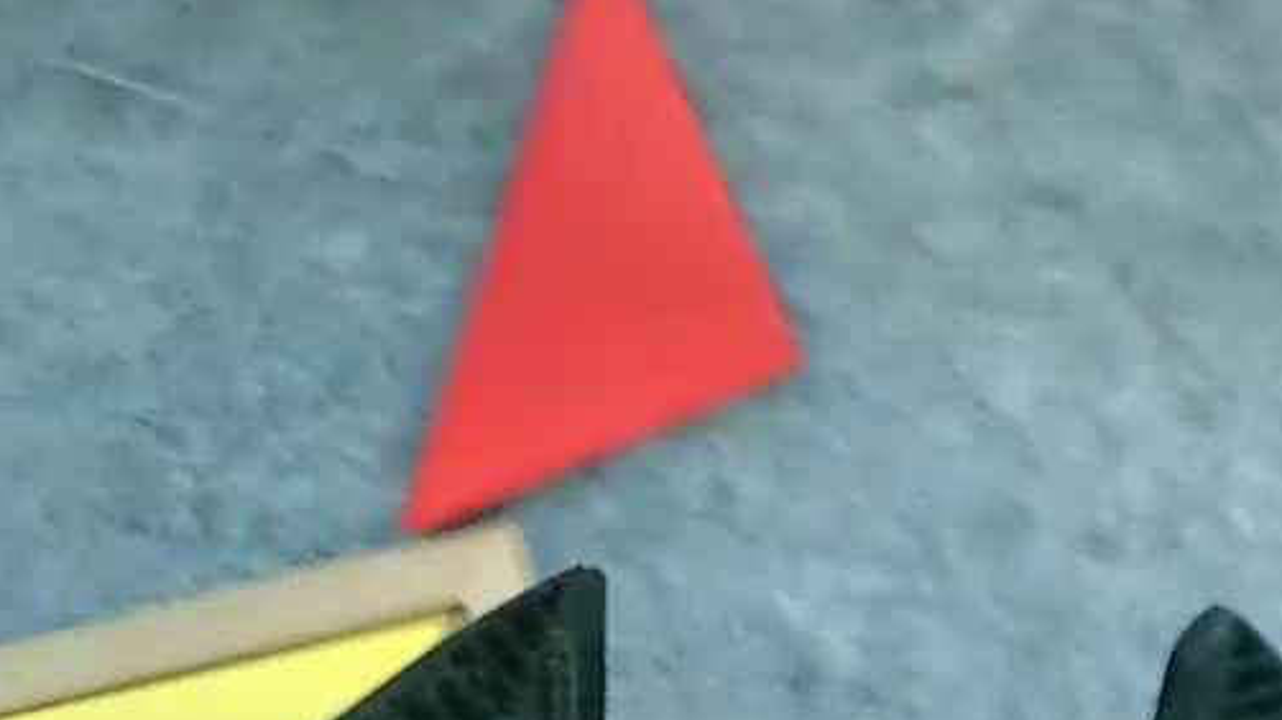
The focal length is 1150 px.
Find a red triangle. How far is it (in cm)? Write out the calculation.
Pixel: (609, 261)
Endpoints: (495, 226), (789, 321)
Apparent span = √((789 − 495)² + (321 − 226)²) = 309 px
Actual span ≈ 4.8 cm
Depth = focal length × actual span / apparent span = 1150 × 4.8 / 309 = 17.9 cm
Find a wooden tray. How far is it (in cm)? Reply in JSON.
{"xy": [215, 629], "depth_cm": 18.4}
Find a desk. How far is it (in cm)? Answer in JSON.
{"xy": [1107, 80], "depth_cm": 16.6}
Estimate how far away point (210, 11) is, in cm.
18.0
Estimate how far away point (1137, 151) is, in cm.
16.6
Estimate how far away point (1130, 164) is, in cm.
16.7
